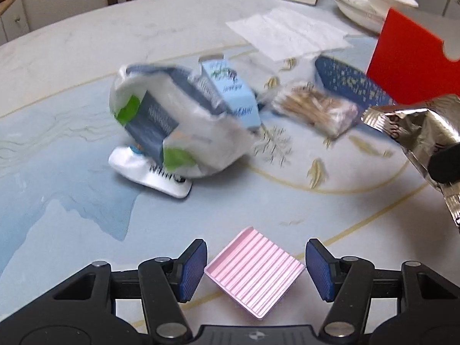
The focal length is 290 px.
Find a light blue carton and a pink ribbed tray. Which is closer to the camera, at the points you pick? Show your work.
Light blue carton: pixel (238, 97), depth ≈ 24.1 cm
Pink ribbed tray: pixel (253, 270), depth ≈ 14.5 cm
Depths: 14.5 < 24.1
Closer: pink ribbed tray
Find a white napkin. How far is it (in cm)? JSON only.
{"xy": [283, 33], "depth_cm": 39.9}
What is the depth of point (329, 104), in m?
0.259
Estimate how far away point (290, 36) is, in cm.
39.4
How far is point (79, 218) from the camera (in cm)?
18.2
